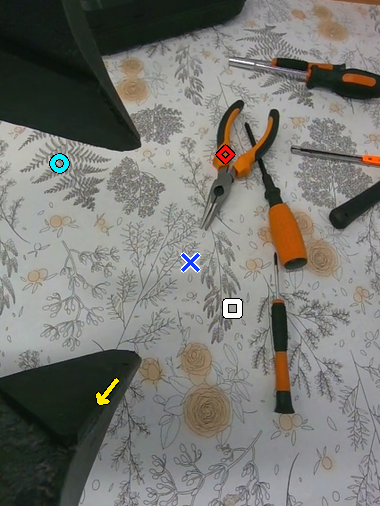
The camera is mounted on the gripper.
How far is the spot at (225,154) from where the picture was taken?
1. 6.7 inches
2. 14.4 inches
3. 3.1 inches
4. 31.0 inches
2. 14.4 inches
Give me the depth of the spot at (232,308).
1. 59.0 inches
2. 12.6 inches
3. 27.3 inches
2. 12.6 inches
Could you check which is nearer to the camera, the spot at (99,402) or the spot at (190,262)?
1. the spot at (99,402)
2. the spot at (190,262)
1. the spot at (99,402)
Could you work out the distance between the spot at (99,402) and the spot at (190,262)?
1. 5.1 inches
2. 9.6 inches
2. 9.6 inches
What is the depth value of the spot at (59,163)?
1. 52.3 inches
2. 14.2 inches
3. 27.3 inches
2. 14.2 inches
